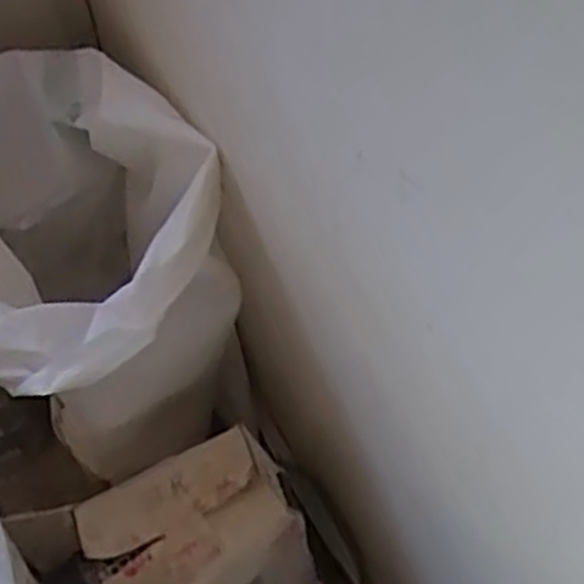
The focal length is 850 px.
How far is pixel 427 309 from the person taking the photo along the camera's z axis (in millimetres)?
897

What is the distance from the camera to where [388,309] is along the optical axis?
3.020ft

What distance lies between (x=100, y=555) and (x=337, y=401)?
29.9cm

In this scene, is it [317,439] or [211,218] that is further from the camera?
[317,439]

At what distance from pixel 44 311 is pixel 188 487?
26.7 centimetres

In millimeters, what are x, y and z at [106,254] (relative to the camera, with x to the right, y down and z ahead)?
(-215, -44, 981)

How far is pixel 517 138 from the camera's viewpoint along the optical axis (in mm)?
776

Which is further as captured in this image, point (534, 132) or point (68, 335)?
point (534, 132)

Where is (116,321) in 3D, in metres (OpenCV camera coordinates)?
(-0.140, 0.023, 0.677)

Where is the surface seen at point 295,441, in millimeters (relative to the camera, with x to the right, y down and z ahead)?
(4, 179, 1027)

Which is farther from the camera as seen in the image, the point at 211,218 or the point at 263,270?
the point at 263,270

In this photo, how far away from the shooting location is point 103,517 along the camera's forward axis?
2.807ft

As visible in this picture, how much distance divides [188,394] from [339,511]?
244mm

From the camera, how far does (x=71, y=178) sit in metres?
0.86

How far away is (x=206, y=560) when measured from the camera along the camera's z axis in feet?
2.73

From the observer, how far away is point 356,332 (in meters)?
0.93

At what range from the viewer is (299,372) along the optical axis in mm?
974

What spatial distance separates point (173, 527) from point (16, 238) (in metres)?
0.34

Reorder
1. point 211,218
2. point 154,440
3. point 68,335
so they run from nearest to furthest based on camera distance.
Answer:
point 68,335 < point 211,218 < point 154,440

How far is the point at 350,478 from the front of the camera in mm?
1004

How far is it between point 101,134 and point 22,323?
0.25 m

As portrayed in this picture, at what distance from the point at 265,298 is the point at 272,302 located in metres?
0.01

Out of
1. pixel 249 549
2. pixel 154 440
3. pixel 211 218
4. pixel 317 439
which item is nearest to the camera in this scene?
pixel 211 218
